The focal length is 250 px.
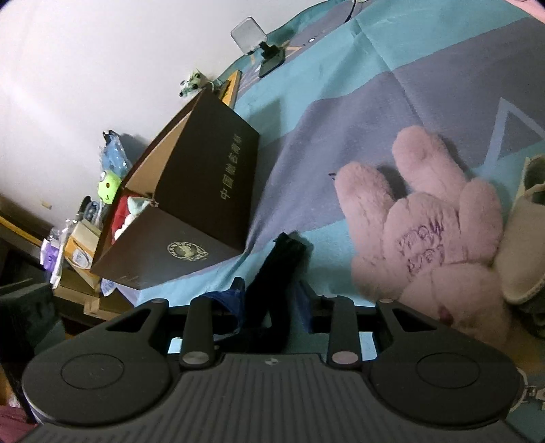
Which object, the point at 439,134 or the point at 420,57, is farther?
the point at 420,57

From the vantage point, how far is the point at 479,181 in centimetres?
9.6

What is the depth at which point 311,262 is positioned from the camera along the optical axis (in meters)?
0.199

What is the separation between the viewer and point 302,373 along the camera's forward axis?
5.1cm

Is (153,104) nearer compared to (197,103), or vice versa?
(197,103)

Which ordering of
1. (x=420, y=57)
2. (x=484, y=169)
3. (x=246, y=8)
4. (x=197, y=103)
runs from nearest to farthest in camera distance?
(x=484, y=169) < (x=420, y=57) < (x=197, y=103) < (x=246, y=8)

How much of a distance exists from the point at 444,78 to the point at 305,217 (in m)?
0.198

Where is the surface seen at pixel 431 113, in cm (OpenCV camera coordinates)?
(13.6, -9.2, 17.4)

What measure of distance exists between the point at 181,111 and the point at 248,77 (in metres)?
0.301

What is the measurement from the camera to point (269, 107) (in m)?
0.389

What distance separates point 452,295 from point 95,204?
3.946 feet

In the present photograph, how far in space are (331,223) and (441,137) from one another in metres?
0.117

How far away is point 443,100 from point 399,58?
10.3 cm

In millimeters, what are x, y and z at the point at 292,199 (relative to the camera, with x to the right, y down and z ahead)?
(19, -21, 246)

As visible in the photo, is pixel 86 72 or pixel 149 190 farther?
pixel 86 72

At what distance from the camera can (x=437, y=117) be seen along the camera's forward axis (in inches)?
6.61

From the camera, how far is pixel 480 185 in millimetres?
94

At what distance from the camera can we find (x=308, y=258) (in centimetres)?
20.2

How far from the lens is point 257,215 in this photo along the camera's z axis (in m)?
0.268

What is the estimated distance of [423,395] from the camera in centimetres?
3.8

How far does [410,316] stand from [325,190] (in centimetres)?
16.1

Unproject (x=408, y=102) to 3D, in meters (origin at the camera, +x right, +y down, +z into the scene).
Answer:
(0.127, -0.112, 0.195)

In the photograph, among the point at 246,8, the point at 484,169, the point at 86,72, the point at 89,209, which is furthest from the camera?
the point at 89,209
